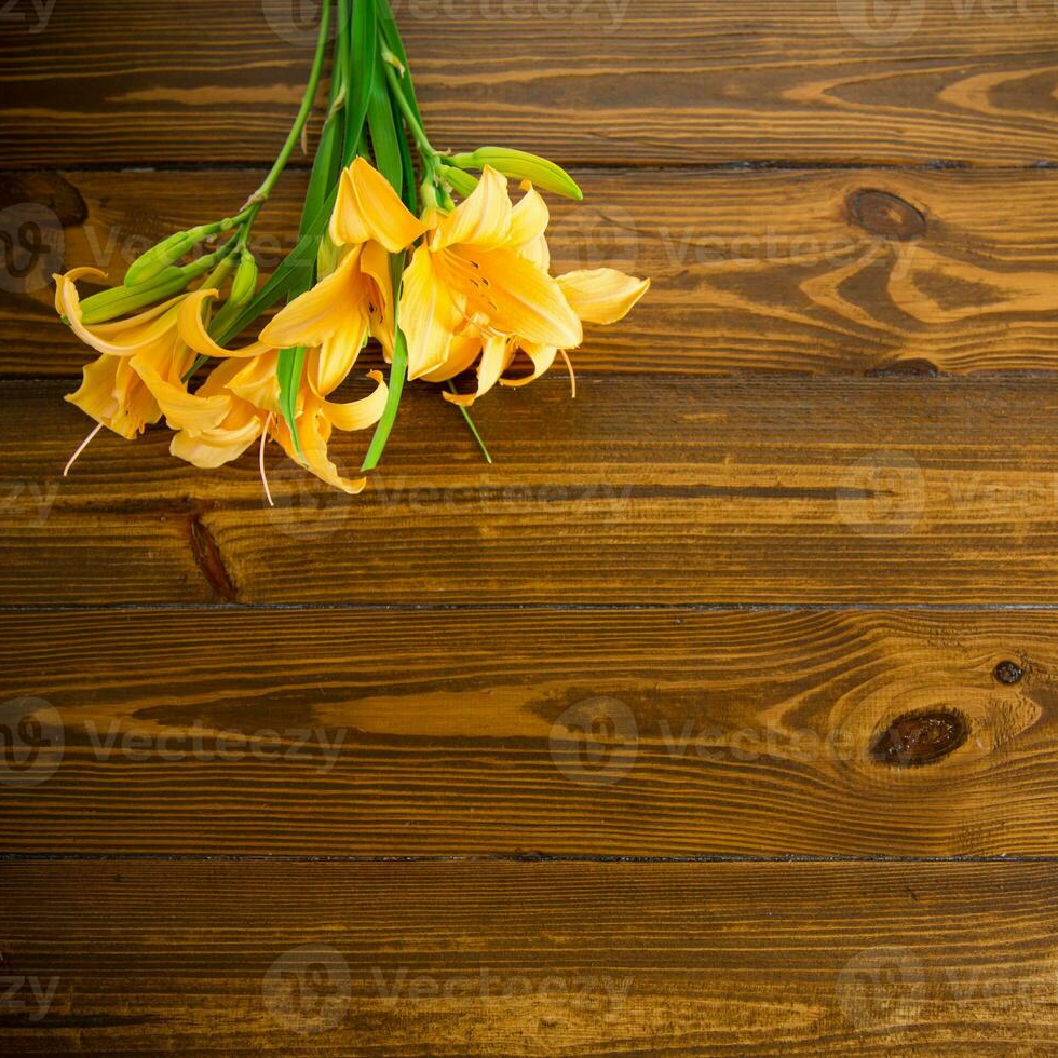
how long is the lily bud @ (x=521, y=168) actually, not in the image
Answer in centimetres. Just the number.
5.9

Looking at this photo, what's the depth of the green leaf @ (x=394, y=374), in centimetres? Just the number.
53.7

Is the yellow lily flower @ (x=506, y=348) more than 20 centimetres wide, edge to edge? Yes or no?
No

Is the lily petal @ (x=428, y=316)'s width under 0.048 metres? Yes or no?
Yes

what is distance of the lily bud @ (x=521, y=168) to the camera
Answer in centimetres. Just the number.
56.5

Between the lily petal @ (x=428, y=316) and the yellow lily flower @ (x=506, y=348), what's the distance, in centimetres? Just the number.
6.2

